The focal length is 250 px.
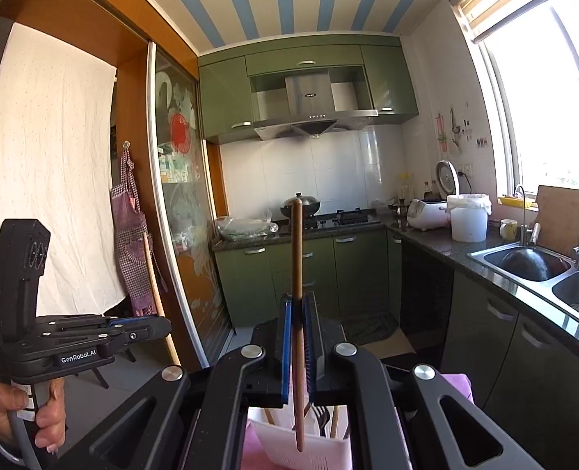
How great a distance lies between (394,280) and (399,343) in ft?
1.499

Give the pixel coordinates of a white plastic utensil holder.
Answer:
(307,452)

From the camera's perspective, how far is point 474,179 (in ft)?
4.169

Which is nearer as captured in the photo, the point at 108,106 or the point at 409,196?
the point at 108,106

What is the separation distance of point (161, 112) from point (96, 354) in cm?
152.7

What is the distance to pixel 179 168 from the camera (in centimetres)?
146.0

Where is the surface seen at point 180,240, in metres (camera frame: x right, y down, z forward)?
(-0.641, 0.033, 1.390)

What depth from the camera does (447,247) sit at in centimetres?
99.0

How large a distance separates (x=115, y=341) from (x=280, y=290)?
5.774 ft

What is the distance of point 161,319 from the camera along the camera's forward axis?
18.5 centimetres

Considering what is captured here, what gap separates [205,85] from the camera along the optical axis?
5.595ft

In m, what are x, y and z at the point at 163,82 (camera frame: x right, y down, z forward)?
(-0.794, -0.963, 1.236)

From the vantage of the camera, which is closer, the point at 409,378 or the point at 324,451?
the point at 409,378

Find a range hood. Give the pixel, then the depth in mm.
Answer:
(316, 112), 1798 mm

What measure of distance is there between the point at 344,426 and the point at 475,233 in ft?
3.704

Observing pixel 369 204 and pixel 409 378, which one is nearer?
pixel 409 378

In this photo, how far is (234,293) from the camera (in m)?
1.872

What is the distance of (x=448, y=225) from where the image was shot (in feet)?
4.171

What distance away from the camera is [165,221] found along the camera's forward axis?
1196 millimetres
